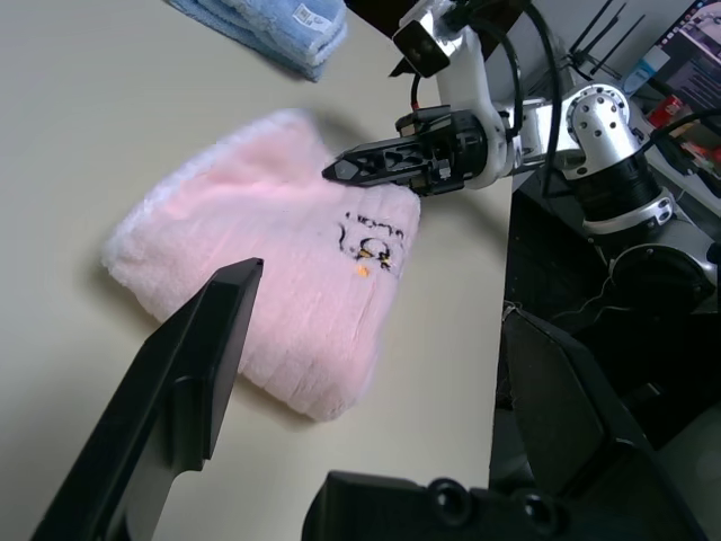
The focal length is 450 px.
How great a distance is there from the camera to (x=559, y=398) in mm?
95

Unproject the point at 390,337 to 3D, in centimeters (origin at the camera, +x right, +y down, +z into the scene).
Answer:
(2.0, 4.1, 28.6)

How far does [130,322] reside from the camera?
21.9 centimetres

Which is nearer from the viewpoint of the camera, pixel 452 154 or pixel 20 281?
pixel 20 281

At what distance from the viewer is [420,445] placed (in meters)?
0.250

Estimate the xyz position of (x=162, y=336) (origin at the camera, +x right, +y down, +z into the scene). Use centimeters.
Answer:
(-3.6, 1.2, 8.2)

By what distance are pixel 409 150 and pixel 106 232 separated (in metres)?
0.198

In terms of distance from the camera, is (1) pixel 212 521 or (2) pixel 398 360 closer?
(1) pixel 212 521

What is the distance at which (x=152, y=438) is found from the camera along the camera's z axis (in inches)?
2.57

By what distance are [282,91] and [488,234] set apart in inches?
8.68

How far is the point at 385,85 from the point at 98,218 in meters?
0.333

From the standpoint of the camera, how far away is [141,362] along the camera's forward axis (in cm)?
7.6

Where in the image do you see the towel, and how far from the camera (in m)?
(272, 282), 0.216 m

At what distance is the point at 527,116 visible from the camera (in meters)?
0.333

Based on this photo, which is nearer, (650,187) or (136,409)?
(136,409)

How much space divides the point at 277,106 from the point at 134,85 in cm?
10.5

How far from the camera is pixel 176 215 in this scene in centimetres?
21.4

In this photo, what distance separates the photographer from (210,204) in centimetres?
23.0
